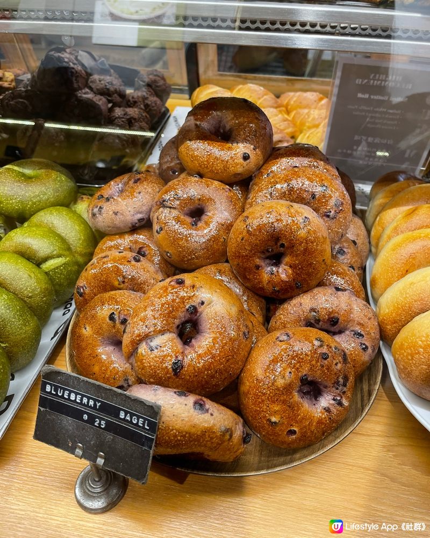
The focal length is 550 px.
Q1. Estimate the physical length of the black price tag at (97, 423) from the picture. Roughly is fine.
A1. 3 in

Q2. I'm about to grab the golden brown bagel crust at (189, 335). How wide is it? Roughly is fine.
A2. 4 in

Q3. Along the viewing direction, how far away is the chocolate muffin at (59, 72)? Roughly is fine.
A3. 24 in

